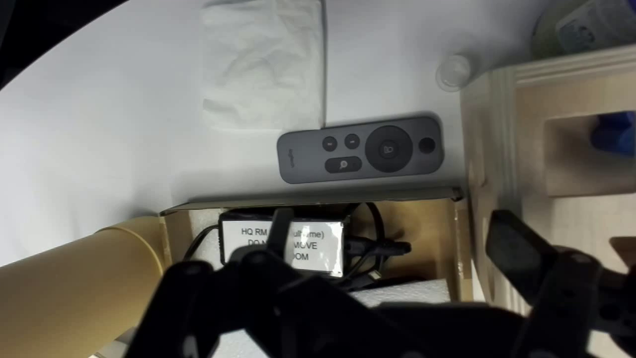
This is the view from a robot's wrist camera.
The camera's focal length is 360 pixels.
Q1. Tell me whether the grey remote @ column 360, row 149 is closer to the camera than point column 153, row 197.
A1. yep

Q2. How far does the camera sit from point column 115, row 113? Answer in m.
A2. It's 0.375 m away.

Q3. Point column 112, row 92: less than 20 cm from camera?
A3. nope

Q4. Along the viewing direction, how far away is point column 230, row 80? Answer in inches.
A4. The camera is 13.1 in from point column 230, row 80.

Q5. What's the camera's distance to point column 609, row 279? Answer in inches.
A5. I'd say 4.5 in.

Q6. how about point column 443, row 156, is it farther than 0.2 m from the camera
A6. yep

